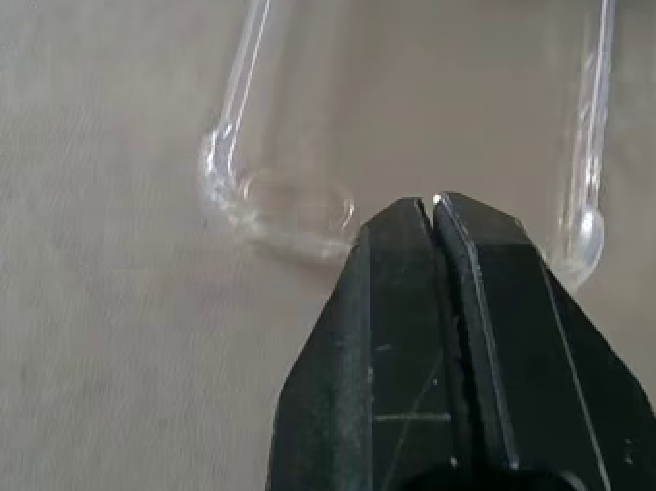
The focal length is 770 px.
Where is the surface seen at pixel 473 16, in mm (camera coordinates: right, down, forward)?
(26, -42, 135)

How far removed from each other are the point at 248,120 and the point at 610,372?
7.9 centimetres

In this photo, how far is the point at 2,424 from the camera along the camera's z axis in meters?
0.113

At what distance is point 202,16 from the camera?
0.131 m

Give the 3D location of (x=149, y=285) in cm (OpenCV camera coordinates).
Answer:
(-2.7, 0.6, 12.0)

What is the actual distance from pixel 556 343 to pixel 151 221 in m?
0.074

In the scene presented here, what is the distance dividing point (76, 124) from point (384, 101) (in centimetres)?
5.1

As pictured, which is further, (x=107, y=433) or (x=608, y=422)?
(x=107, y=433)

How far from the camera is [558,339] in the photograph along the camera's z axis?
0.067 meters

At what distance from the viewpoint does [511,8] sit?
136 mm

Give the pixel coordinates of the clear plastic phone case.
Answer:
(418,80)

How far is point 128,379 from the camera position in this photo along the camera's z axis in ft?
0.381

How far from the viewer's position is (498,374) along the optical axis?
6.3cm

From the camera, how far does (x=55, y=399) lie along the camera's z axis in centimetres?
11.5

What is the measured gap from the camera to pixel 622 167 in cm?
13.3

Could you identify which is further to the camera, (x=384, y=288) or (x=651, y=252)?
(x=651, y=252)

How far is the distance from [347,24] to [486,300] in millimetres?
78
